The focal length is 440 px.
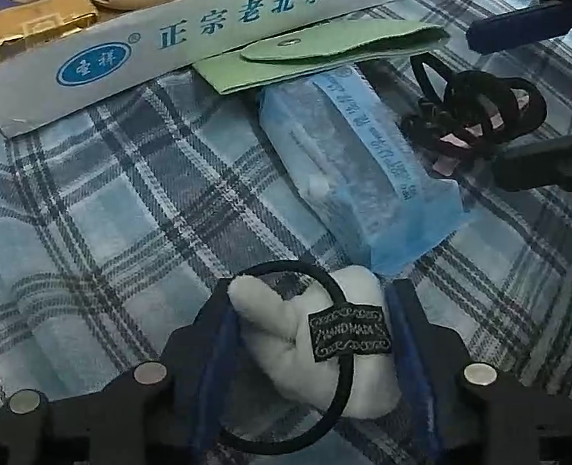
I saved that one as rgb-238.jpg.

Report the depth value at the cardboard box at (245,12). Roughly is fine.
7 inches
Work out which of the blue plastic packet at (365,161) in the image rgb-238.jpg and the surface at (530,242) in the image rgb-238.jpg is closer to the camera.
The blue plastic packet at (365,161) in the image rgb-238.jpg
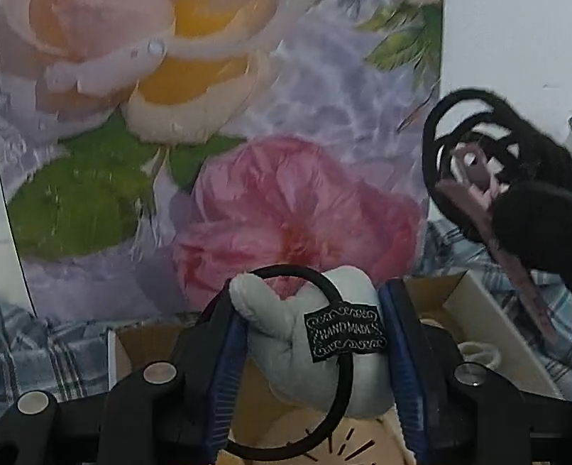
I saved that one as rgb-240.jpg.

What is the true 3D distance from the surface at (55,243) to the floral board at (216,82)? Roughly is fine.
6 inches
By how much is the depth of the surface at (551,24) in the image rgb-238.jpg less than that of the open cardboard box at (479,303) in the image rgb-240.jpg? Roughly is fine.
5 inches
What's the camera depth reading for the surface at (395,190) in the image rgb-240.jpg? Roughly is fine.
12 inches
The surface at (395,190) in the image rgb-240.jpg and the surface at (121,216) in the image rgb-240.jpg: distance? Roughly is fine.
7 inches
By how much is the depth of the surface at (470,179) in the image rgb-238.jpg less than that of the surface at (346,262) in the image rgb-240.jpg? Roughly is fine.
6 inches
